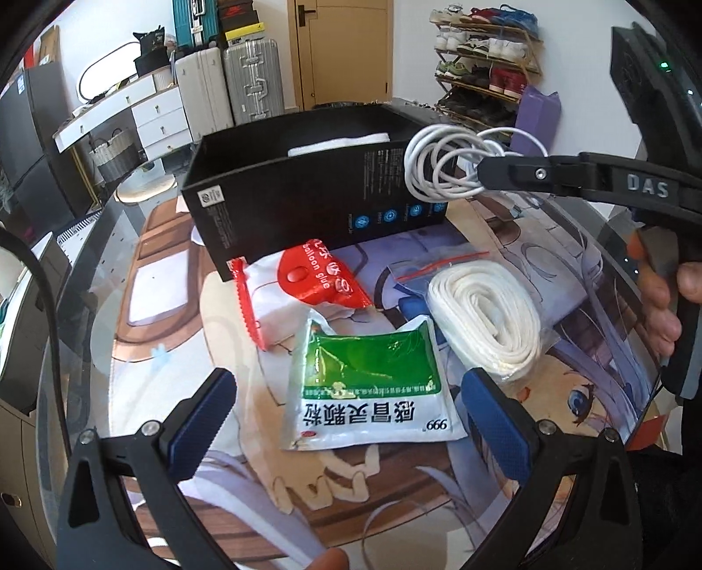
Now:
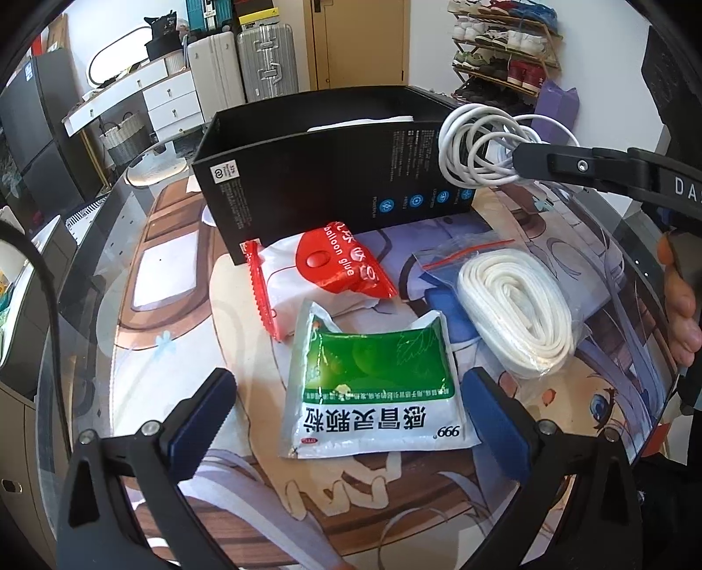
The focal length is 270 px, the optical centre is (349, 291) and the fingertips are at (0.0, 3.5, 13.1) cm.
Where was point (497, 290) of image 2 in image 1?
[465, 300]
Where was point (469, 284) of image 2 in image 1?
[438, 295]
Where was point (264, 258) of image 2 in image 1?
[249, 274]
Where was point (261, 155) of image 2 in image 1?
[244, 180]
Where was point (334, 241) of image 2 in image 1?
[312, 257]
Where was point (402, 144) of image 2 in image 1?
[373, 163]
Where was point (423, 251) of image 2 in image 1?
[397, 263]
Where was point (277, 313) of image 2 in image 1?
[261, 324]
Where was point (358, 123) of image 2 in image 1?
[333, 145]
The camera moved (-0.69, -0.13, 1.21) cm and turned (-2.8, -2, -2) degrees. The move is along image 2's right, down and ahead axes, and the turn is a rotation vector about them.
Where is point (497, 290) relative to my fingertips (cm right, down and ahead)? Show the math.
In image 1: (465, 300)
Lens distortion: too large to triangulate
Depth by eye ≈ 11.3 cm
Right of the camera ≈ 6.9 cm
Down from the camera ≈ 0.0 cm
From the fingertips = (right, down, depth) − fingertips = (6.9, 0.0, 11.3) − (0.0, 3.5, 13.1) = (6.9, -3.5, -1.8) cm
Between the fingers? no
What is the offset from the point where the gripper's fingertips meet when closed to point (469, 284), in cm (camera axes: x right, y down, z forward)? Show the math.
In image 1: (438, 295)
Lens distortion: too large to triangulate
Depth by eye ≈ 12.1 cm
Right of the camera ≈ 5.8 cm
Down from the camera ≈ -0.3 cm
From the fingertips = (right, down, depth) − fingertips = (5.8, -0.3, 12.1) − (0.0, 3.5, 13.1) = (5.8, -3.8, -1.0) cm
Between the fingers? no
